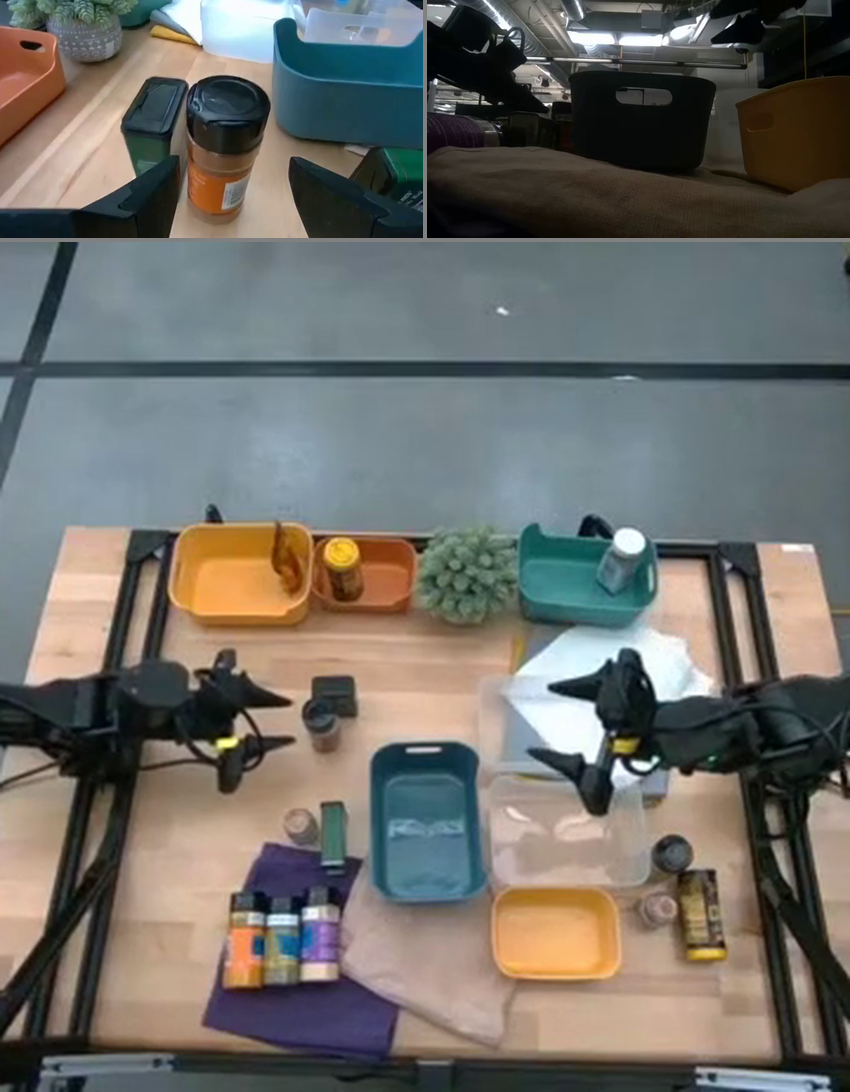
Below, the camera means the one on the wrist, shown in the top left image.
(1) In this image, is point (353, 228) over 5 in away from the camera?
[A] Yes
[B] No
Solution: B
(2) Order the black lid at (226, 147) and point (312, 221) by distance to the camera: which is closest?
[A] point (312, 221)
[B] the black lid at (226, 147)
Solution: A
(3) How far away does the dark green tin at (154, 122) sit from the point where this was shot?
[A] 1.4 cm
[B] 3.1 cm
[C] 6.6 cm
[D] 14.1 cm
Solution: D
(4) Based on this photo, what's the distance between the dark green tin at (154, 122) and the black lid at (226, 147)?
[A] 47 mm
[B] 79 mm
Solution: A
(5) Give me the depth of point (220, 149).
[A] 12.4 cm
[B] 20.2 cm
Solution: A
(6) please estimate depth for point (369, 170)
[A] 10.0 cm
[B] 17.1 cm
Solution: B
